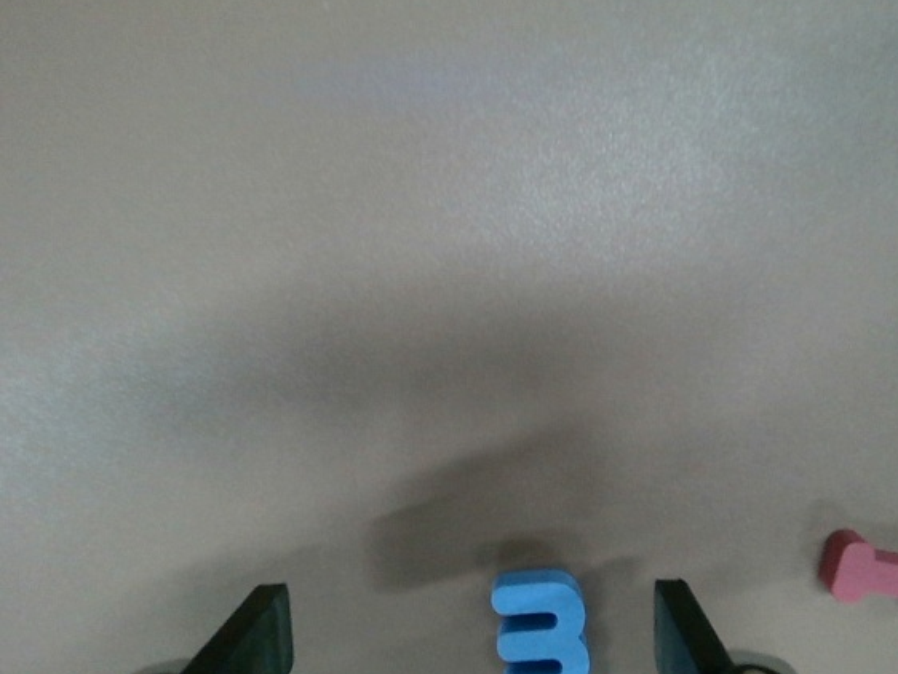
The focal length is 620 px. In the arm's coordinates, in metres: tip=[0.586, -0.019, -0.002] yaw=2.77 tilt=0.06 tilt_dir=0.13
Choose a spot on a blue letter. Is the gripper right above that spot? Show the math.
Blue letter: at (542, 636)
Where the gripper would land: (477, 580)
Error right in the picture ~ 0.019 m
Error up in the picture ~ -0.012 m
Picture right, in the arm's axes = (cos(yaw), sin(yaw)) = (cos(2.77), sin(2.77)) = (-0.932, 0.363)
Picture up, in the arm's axes = (-sin(yaw), cos(yaw)) = (-0.363, -0.932)
Move = error right * picture right + error up * picture up = 0.019 * (-0.932, 0.363) + (-0.012) * (-0.363, -0.932) = (-0.013, 0.018) m
Goal = tip + move = (0.586, -0.019) + (-0.013, 0.018) = (0.573, -0.001) m
Distance to move = sqrt((-0.013)**2 + 0.018**2) = 0.022 m
Lined up (within 0.02 m)? 0.022 >= 0.02, so no
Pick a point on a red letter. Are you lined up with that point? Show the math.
Red letter: at (894, 574)
Where the gripper would land: (477, 580)
Error right in the picture ~ 0.109 m
Error up in the picture ~ 0.006 m
Picture right, in the arm's axes = (cos(yaw), sin(yaw)) = (cos(2.77), sin(2.77)) = (-0.932, 0.363)
Picture up, in the arm's axes = (-sin(yaw), cos(yaw)) = (-0.363, -0.932)
Move = error right * picture right + error up * picture up = 0.109 * (-0.932, 0.363) + 0.006 * (-0.363, -0.932) = (-0.104, 0.034) m
Goal = tip + move = (0.586, -0.019) + (-0.104, 0.034) = (0.482, 0.015) m
Distance to move = sqrt((-0.104)**2 + 0.034**2) = 0.109 m
Lined up (within 0.02 m)? 0.109 >= 0.02, so no
